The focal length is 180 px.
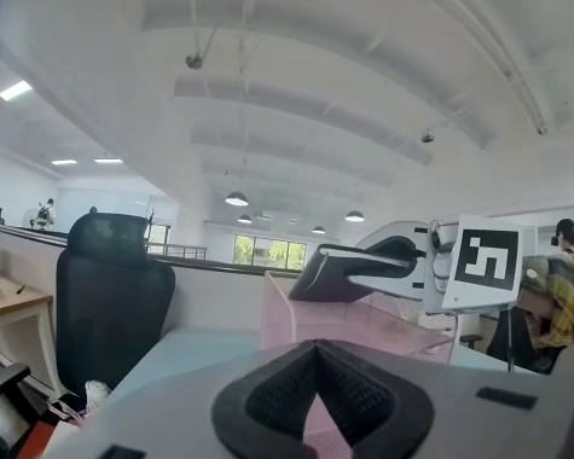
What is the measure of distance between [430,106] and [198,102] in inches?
143.18

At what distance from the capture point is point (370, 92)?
218.1 cm

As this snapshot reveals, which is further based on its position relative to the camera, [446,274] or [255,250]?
[255,250]

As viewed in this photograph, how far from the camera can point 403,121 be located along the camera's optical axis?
2.503 meters

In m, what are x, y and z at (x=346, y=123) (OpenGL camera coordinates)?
(0.994, 1.890, -2.911)

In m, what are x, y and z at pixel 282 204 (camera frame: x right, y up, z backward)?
(-0.153, 0.759, -5.602)

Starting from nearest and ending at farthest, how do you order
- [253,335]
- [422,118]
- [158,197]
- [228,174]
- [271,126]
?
[253,335] → [422,118] → [271,126] → [158,197] → [228,174]

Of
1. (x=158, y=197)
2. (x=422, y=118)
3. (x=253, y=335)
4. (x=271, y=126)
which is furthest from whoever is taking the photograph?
(x=158, y=197)

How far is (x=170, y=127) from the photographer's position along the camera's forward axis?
3.043 m

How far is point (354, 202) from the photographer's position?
17.128ft

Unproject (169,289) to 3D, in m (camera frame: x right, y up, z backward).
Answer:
(-0.383, -0.185, -0.531)

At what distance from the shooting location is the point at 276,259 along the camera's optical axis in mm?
5527

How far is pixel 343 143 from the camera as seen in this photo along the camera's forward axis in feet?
11.277

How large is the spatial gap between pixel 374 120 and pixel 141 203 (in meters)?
5.071

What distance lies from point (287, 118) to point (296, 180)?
1.793 metres

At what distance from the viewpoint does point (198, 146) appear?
12.905 ft

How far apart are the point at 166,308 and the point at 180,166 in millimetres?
4228

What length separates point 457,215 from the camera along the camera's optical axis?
262.2 cm

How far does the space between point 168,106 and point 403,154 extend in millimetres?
4423

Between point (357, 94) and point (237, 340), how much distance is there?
319.7 cm

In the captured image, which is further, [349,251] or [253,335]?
[253,335]

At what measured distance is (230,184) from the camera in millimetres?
5133
